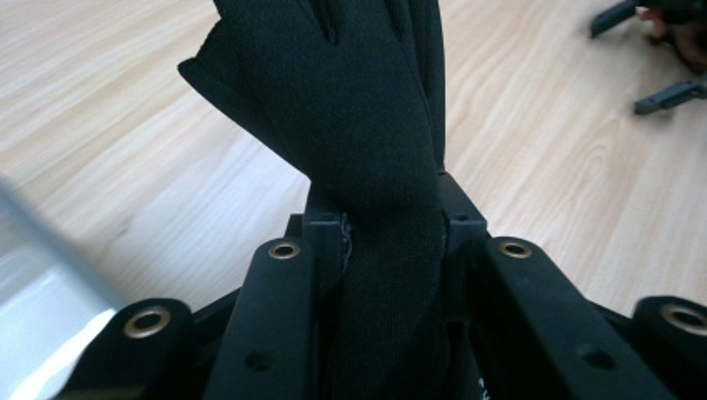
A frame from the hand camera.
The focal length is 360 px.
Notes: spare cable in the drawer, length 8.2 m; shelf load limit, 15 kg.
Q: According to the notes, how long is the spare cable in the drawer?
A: 8.2 m
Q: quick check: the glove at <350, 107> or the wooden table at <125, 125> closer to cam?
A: Of the glove at <350, 107> and the wooden table at <125, 125>, the one in front from the camera's view is the glove.
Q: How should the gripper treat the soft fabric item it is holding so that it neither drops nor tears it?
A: Grip firmly but gently, without yanking.
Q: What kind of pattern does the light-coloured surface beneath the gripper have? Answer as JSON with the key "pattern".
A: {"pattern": "wood grain"}
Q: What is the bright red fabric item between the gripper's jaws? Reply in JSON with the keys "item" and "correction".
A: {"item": "a glove-like fabric item", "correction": "it is black or very dark, not bright red"}
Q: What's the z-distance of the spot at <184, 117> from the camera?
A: The estimated depth of the spot at <184, 117> from the camera is 27.2 centimetres.
